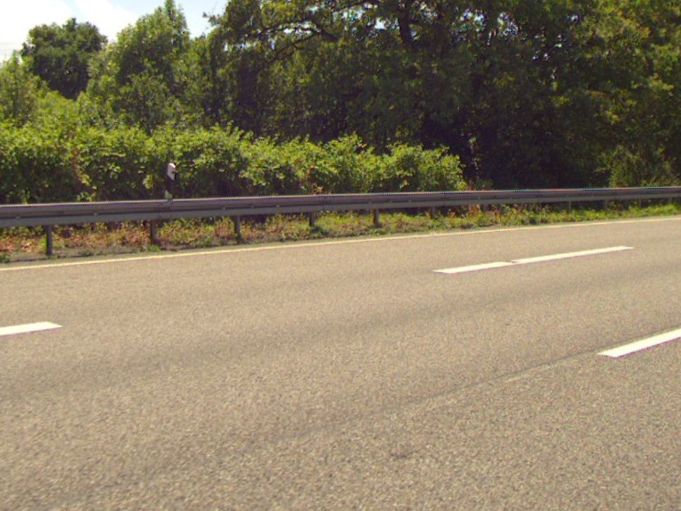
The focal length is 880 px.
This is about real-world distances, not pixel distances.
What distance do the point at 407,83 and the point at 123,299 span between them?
21.4 meters

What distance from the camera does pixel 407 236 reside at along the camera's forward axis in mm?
16849

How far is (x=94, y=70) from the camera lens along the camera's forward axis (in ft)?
131

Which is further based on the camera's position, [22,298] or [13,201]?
[13,201]

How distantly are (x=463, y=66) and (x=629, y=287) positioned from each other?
62.9 feet

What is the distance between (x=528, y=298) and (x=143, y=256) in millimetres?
5609

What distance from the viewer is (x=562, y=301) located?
9.53 m

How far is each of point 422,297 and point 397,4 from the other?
91.8ft

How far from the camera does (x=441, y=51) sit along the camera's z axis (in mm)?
35600

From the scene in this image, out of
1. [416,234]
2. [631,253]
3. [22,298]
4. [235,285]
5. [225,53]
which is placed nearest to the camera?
[22,298]

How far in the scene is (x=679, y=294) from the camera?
10262 millimetres

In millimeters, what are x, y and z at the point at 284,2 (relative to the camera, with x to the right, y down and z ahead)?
(-2414, -10528, 37613)

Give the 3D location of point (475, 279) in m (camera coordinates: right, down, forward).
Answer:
(1.61, 0.26, 11.17)

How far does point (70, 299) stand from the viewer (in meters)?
8.97

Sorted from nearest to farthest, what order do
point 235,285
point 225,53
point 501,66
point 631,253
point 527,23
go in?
point 235,285
point 631,253
point 501,66
point 527,23
point 225,53

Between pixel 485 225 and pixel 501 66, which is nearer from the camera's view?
pixel 485 225

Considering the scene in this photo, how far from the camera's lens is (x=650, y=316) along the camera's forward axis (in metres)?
8.87

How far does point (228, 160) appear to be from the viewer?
18241 mm

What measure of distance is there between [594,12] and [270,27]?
15140 millimetres

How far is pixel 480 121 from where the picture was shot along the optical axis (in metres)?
34.0

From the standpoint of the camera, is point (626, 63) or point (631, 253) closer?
point (631, 253)

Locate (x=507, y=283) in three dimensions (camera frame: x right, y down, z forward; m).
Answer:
(1.96, 0.30, 11.00)

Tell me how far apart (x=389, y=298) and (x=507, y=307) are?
3.96 ft
